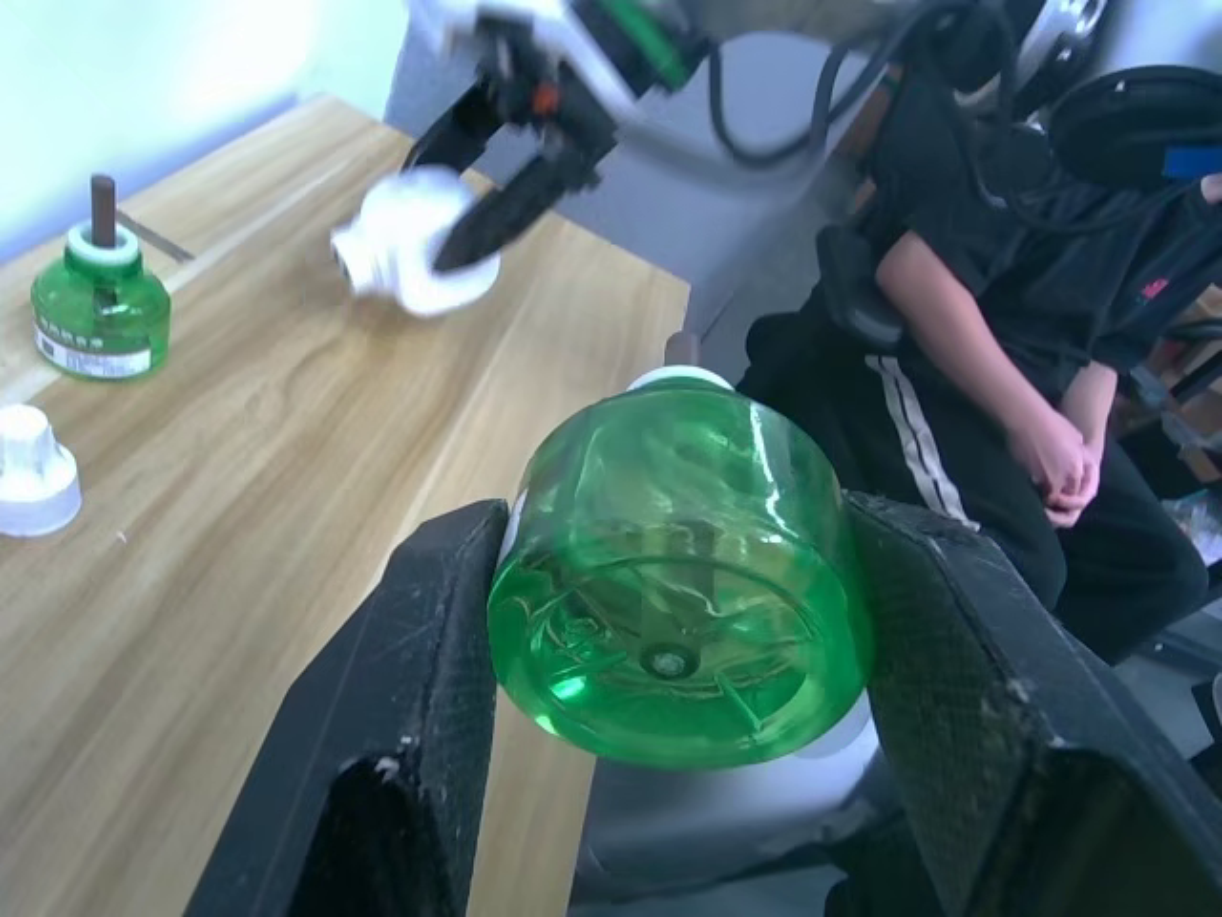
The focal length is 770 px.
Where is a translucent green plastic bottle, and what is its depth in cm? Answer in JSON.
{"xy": [676, 616], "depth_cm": 8.3}
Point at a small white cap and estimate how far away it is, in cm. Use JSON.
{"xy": [41, 486], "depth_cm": 24.9}
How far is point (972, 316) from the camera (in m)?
0.914
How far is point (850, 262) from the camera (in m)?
0.903
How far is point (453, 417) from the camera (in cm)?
36.8
